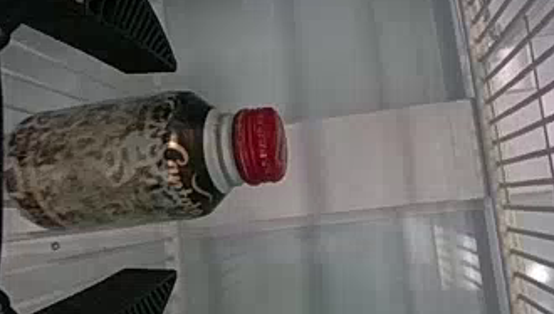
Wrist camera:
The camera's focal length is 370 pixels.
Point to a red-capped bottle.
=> (114, 162)
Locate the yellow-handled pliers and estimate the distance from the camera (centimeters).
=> Not in the image.
